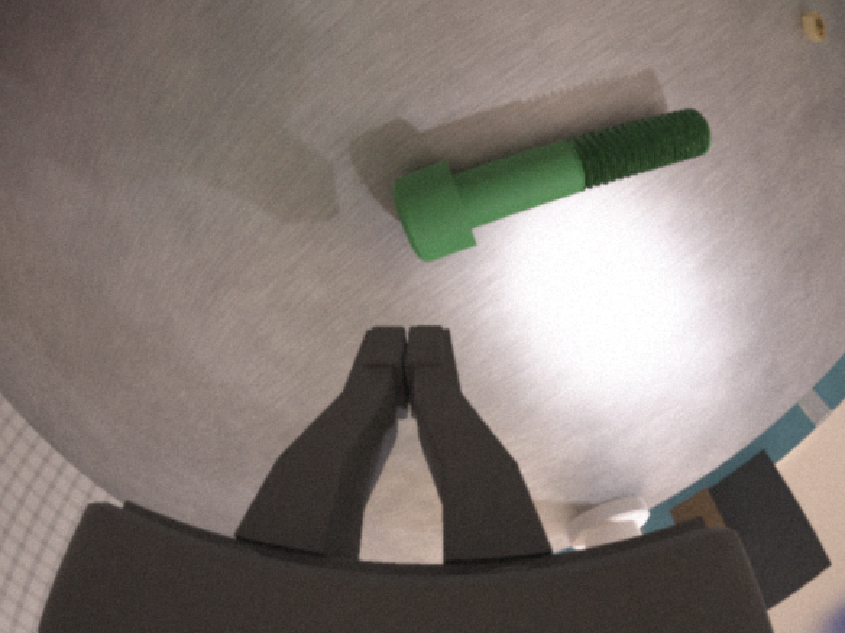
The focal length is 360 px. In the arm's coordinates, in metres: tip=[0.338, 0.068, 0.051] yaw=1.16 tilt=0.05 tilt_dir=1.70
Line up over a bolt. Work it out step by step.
Bolt: pixel (537, 178)
Going straight down, the gripper lands at: (413, 270)
Error right in the picture ≈ 0.043 m
Error up in the picture ≈ 0.043 m
Picture right, in the arm's axes = (cos(yaw), sin(yaw)) = (cos(1.16), sin(1.16)) = (0.399, 0.917)
Picture up, in the arm's axes = (-sin(yaw), cos(yaw)) = (-0.917, 0.399)
Move = error right × picture right + error up × picture up = 0.043 × (0.399, 0.917) + 0.043 × (-0.917, 0.399) = (-0.022, 0.057) m
Goal = tip + move = (0.338, 0.068) + (-0.022, 0.057) = (0.316, 0.125) m
Length of the move = √((-0.022)² + 0.057²) = 0.061 m
Lined up before the move (within 0.02 m)? 0.061 ≥ 0.02, so no
